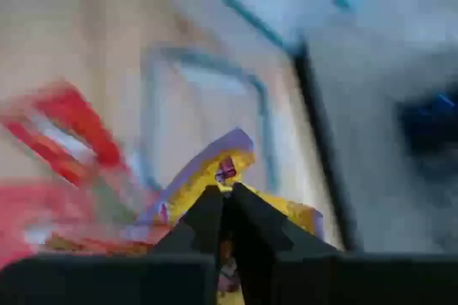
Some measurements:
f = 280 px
the red packet at 49,117 width:
2.4 inches
the red packet at 49,117 len:
3.5 inches
